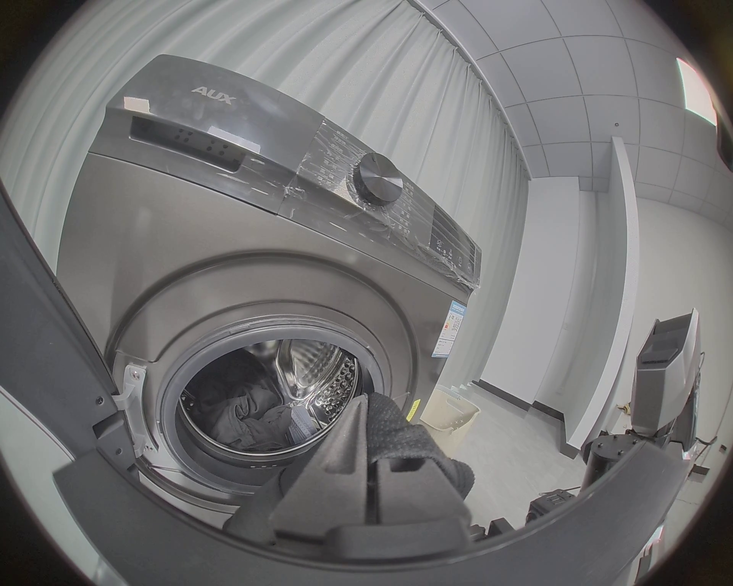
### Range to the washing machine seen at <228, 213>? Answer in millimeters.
141

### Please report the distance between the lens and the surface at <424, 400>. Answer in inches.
14.8

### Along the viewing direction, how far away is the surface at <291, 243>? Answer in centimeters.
17.7

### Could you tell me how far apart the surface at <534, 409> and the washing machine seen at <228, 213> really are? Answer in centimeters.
294.3

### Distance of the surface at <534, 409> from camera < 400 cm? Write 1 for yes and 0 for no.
1

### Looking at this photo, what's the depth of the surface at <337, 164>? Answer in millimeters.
179

